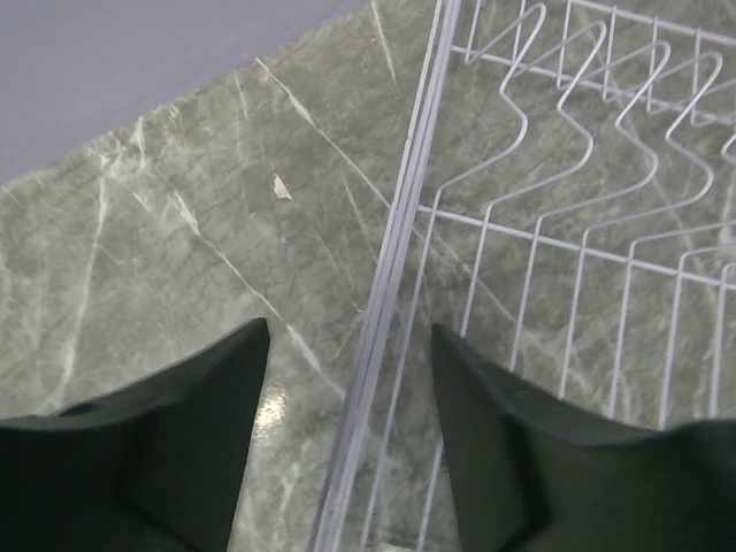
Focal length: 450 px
**Question:** point column 161, row 281 further from lens than point column 695, row 135
**Answer:** No

**Question:** Estimate the real-world distance between point column 347, row 54 and point column 161, row 281. Measure in m.
**Answer:** 0.193 meters

**Question:** Depth to point column 329, row 109, please. Measure in m.
**Answer:** 0.297 meters

**Question:** Estimate the distance between the camera and point column 501, row 216. Measure in m.
**Answer:** 0.289 meters

**Question:** So how far away from us is point column 25, row 71 in this picture? Measure in m.
**Answer:** 0.288 meters

